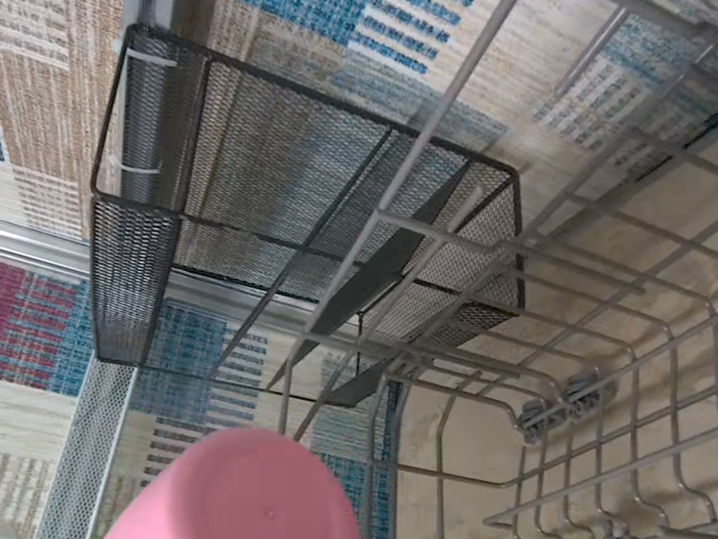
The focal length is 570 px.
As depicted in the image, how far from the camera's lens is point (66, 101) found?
0.506 meters

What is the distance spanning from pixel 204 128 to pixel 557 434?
15.31 inches

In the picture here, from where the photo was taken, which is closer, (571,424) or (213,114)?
(571,424)

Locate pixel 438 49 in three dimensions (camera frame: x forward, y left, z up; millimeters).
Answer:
(429, -57, 144)

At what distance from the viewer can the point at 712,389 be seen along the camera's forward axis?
34.3 centimetres

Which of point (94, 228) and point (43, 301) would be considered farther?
point (43, 301)

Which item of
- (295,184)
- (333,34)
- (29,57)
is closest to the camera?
(333,34)

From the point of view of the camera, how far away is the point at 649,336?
0.407m

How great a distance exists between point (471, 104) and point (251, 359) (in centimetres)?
45.9

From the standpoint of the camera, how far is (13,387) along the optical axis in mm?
649

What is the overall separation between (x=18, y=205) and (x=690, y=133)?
2.196 feet

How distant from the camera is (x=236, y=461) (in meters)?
0.158

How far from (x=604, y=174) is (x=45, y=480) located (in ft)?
2.143

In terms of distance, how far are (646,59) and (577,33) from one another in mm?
52

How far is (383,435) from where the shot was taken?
2.656ft

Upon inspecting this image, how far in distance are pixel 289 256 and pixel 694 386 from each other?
1.467ft

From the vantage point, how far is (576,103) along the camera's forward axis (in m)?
0.447

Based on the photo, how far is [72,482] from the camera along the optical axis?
60.2 centimetres

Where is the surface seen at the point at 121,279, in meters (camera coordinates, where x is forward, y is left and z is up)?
(0.421, 0.175, -0.009)

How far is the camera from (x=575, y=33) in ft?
1.322

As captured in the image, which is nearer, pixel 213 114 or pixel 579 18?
pixel 579 18

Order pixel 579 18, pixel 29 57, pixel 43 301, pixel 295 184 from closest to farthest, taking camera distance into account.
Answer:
pixel 579 18
pixel 29 57
pixel 295 184
pixel 43 301

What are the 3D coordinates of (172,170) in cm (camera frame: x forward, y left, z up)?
(52.0, 16.5, 7.9)
